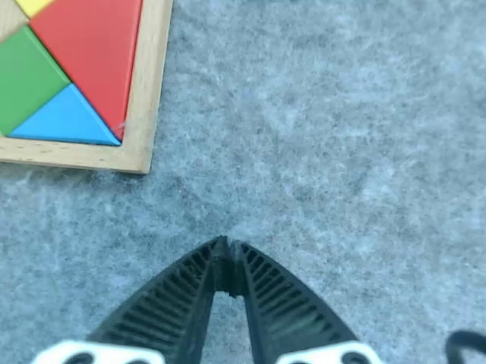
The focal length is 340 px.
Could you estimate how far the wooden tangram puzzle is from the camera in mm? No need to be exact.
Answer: about 139 millimeters
